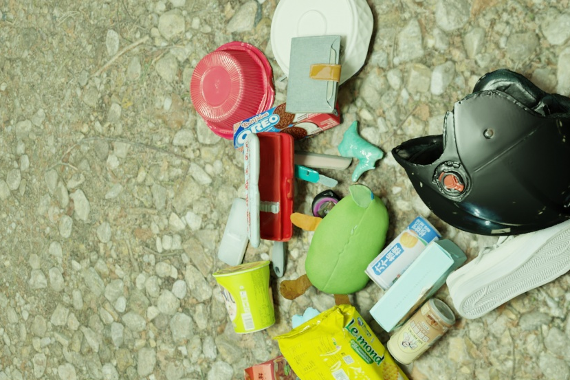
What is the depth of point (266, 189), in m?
1.08
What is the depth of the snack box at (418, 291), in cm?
105.8
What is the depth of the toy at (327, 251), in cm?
111.1
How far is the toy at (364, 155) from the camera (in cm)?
112.0
